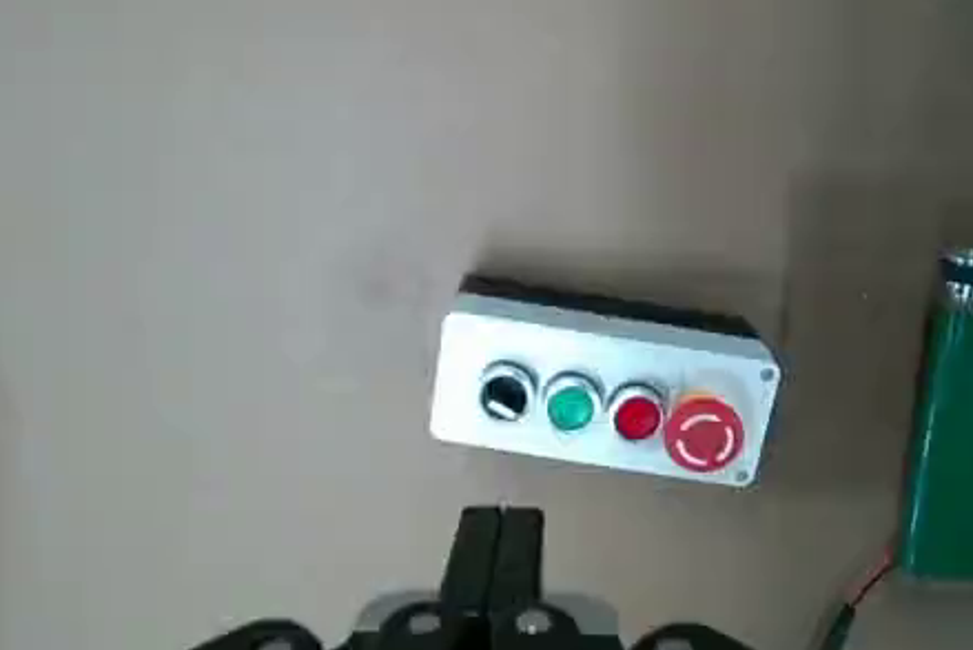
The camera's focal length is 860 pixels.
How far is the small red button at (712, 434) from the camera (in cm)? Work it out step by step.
Actual size ~ 3.8 cm
Edge pixels: (666, 434), (743, 434)
Apparent size = 743 - 666 = 77 px
Distance from the camera = focal length * actual size / apparent size = 860 * 3.8 / 77 = 42.4 cm
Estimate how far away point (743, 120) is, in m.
0.46
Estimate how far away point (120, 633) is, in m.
0.56
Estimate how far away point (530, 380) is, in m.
0.43
